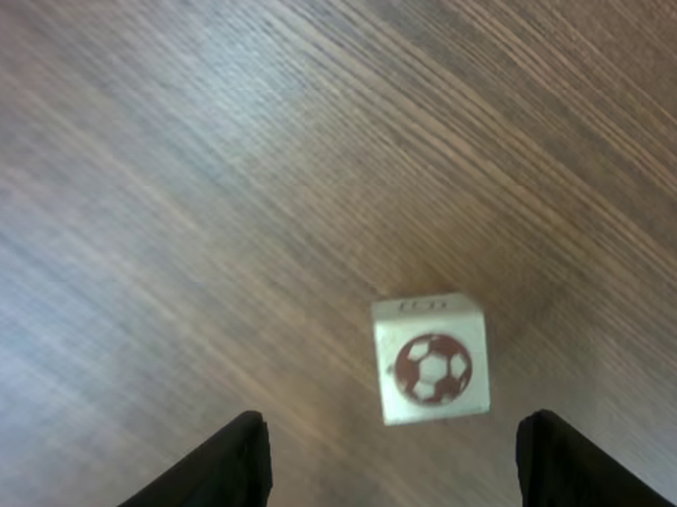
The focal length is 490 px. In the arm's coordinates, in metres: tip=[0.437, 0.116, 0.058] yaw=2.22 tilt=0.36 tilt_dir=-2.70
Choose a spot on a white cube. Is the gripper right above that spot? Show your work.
White cube: pixel (428, 329)
Where the gripper would land: (388, 377)
Error right in the picture ≈ 0.011 m
Error up in the picture ≈ 0.013 m
Picture right, in the arm's axes = (cos(yaw), sin(yaw)) = (cos(2.22), sin(2.22)) = (-0.605, 0.797)
Picture up, in the arm's axes = (-sin(yaw), cos(yaw)) = (-0.797, -0.605)
Move = error right × picture right + error up × picture up = 0.011 × (-0.605, 0.797) + 0.013 × (-0.797, -0.605) = (-0.017, 0.001) m
Target = tip + move = (0.437, 0.116) + (-0.017, 0.001) = (0.420, 0.117) m
Length of the move = √((-0.017)² + 0.001²) = 0.017 m
Lined up (within 0.02 m)? 0.017 < 0.02, so yes
